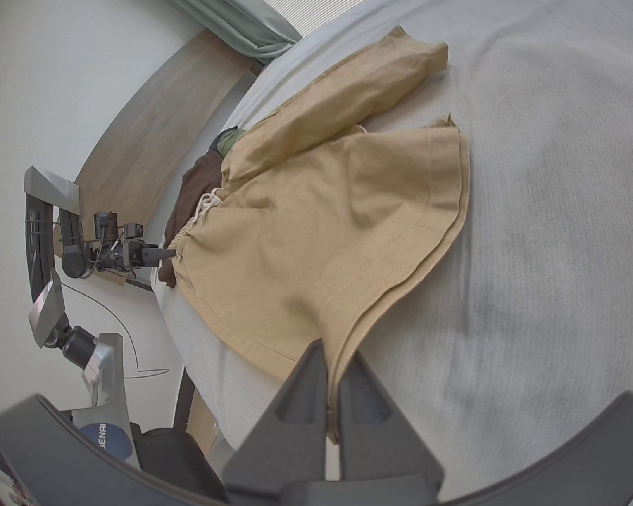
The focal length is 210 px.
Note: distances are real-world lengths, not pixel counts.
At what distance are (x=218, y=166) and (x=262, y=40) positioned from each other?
1.036 m

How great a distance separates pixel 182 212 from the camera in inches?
20.83

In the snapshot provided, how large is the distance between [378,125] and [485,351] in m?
0.212

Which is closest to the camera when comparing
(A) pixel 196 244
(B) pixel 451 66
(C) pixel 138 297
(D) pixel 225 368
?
(B) pixel 451 66

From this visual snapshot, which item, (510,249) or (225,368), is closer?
(510,249)

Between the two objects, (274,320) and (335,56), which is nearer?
(274,320)

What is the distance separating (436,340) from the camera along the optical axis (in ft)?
0.341

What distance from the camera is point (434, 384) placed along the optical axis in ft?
0.316

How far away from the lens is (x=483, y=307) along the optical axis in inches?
3.60

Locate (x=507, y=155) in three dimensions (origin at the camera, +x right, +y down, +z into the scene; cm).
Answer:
(12.3, -6.0, 9.7)

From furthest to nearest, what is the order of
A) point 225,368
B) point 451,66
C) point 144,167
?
point 144,167
point 225,368
point 451,66

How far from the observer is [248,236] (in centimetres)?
27.2

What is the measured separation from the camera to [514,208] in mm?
90

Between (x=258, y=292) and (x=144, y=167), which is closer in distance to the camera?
(x=258, y=292)

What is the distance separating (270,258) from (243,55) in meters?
1.481

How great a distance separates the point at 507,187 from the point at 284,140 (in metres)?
0.244

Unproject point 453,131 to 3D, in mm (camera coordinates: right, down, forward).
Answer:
(90, -78, 110)

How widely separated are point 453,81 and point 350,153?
5.01 inches

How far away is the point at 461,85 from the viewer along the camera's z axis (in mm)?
131

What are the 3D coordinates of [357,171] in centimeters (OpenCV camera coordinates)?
(3.3, -6.6, 16.2)

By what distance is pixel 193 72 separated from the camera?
81.6 cm

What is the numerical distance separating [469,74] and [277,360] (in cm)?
30.1

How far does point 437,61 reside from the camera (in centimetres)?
13.3
